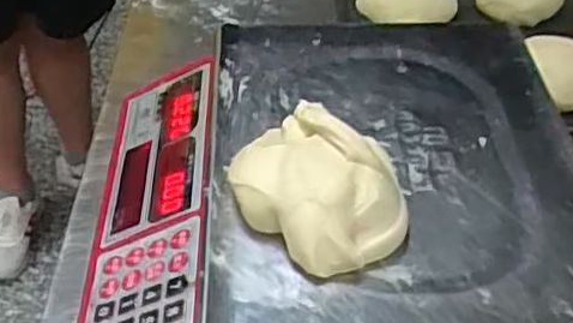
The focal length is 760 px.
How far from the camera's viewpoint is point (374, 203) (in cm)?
40.7

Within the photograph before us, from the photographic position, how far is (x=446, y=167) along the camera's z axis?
477 mm

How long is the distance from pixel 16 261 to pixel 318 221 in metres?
1.257

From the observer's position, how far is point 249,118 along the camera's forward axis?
1.664ft

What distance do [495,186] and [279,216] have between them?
141mm

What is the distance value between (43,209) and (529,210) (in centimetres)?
137.3

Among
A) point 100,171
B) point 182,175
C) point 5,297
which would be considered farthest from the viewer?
point 5,297

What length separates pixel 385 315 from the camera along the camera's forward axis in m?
0.388

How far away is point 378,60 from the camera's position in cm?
55.9

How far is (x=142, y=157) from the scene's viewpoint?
0.567 meters

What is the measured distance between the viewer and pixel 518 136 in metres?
0.499

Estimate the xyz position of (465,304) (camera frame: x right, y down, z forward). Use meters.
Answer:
(0.091, 0.073, 0.398)

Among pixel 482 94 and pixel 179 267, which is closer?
pixel 179 267

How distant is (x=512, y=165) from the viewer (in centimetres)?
47.8

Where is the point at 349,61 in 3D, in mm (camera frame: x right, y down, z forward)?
(46, -73, 561)

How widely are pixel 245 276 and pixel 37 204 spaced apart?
51.94 inches

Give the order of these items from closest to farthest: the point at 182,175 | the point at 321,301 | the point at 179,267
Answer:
the point at 321,301, the point at 179,267, the point at 182,175

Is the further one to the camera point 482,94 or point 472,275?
point 482,94

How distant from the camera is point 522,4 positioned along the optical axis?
840 millimetres

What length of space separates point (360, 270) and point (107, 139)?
0.312m

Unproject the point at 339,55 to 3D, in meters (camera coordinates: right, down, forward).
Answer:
(0.039, -0.078, 0.566)

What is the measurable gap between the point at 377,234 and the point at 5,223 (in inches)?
50.35

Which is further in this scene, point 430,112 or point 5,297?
point 5,297
